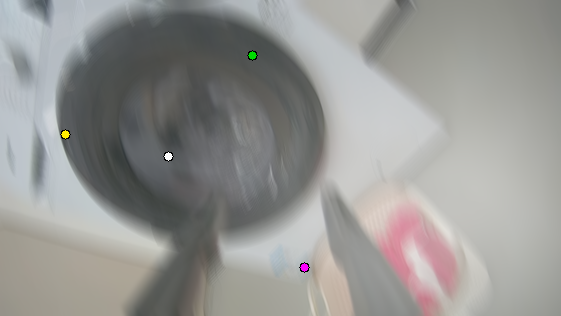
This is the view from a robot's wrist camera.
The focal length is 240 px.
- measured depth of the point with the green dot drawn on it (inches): 15
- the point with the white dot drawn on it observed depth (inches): 20
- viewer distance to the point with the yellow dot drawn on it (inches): 16
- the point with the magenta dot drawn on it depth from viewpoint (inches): 30
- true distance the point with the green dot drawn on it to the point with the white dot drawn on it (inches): 11
